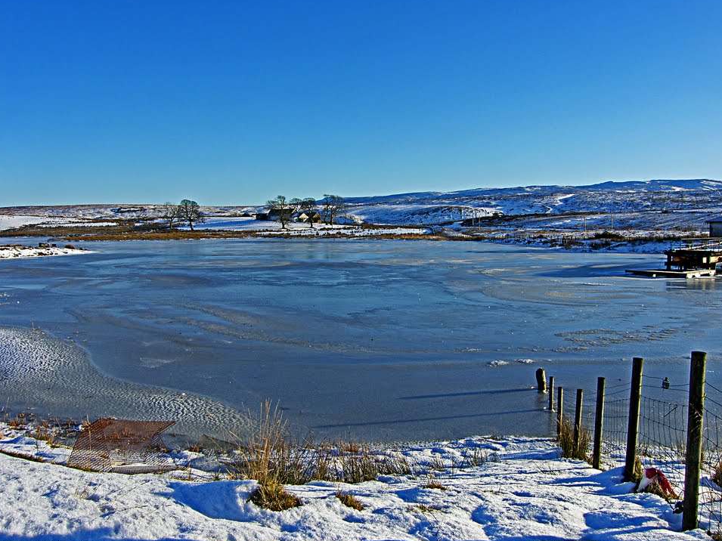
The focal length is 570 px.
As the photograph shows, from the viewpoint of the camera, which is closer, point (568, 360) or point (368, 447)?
point (368, 447)

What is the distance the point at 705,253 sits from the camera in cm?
2610

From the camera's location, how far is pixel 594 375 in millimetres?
9018

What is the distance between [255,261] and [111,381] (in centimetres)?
2494

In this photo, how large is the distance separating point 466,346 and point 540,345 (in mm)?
1423

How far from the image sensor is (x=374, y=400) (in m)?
7.83

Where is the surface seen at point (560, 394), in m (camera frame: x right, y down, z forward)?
(2.28, 1.42, 6.55)

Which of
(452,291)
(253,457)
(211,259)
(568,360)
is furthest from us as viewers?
(211,259)

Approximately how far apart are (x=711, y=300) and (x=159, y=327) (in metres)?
15.7

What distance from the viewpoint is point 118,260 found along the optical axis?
113ft

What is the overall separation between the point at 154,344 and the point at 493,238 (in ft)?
168

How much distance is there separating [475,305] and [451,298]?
1.60 m

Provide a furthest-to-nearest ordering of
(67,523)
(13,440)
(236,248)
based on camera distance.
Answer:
(236,248) → (13,440) → (67,523)

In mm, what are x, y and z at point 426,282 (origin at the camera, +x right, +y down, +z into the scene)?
(2454, 473, 21568)

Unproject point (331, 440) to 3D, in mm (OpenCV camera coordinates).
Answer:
(-331, 1904, 6404)

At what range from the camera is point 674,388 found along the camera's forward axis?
26.6 feet

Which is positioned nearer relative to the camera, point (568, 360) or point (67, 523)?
point (67, 523)

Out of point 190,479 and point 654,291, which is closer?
point 190,479

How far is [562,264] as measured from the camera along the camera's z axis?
99.3 ft

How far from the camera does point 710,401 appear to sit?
7.45m

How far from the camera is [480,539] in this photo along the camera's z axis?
339 cm

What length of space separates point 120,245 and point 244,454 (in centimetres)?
5463

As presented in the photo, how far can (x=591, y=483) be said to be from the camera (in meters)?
4.74
